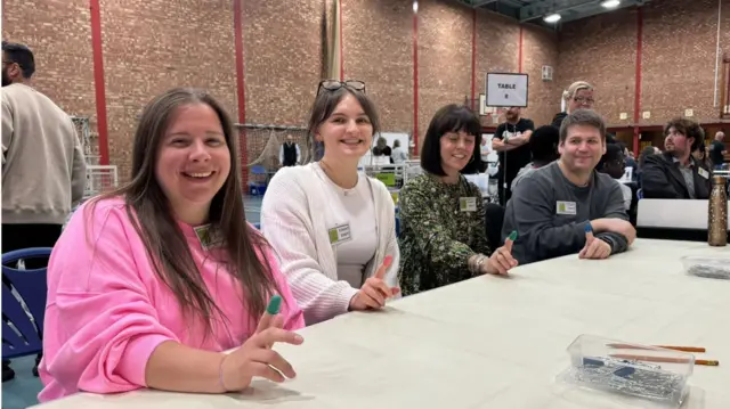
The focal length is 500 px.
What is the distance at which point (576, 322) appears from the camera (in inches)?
47.2

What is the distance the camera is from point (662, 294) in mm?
1462

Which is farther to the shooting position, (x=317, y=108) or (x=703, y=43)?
(x=703, y=43)

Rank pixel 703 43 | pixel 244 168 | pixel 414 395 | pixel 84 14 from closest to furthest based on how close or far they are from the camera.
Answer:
pixel 414 395 → pixel 84 14 → pixel 244 168 → pixel 703 43

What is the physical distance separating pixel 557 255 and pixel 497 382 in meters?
1.50

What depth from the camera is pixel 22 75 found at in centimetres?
257

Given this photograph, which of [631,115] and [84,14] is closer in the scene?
[84,14]

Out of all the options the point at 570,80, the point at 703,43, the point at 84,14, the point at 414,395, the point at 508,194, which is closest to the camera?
the point at 414,395

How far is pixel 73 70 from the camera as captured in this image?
7.75m

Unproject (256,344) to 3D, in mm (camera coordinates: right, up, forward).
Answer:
(-179, -231, 825)

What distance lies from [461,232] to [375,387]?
1.52m

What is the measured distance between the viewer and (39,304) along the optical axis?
179cm

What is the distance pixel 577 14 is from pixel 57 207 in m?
15.2

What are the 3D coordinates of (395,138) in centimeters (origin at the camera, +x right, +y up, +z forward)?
(71, 156, 1184)

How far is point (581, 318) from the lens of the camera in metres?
1.24

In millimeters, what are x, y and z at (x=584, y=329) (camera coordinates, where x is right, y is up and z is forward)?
(504, -288, 1151)

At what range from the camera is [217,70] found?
9.33m

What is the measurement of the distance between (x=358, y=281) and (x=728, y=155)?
13.5 meters

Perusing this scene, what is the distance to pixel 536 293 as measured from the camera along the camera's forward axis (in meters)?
1.48

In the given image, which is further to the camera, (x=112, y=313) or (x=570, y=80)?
(x=570, y=80)

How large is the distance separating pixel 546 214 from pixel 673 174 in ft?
5.64

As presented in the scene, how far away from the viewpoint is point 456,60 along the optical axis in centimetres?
1300

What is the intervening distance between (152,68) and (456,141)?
787 cm
